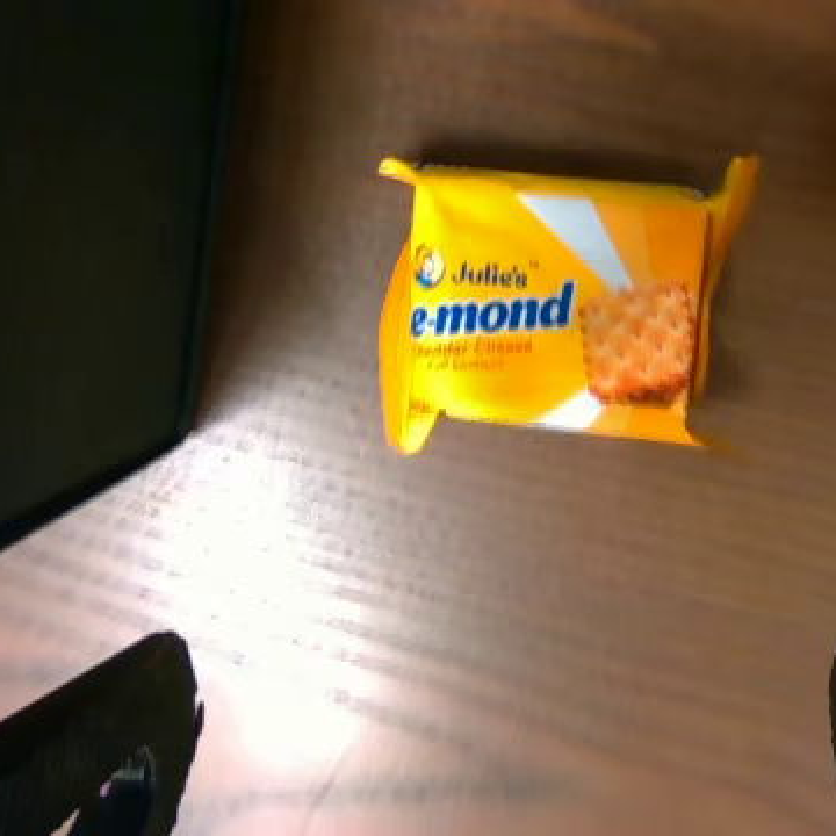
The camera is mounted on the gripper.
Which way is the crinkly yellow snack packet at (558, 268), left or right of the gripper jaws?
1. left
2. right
2. right
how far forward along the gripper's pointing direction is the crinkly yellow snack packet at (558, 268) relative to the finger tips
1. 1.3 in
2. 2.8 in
2. 2.8 in
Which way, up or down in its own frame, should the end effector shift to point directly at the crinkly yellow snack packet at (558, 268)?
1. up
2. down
1. up
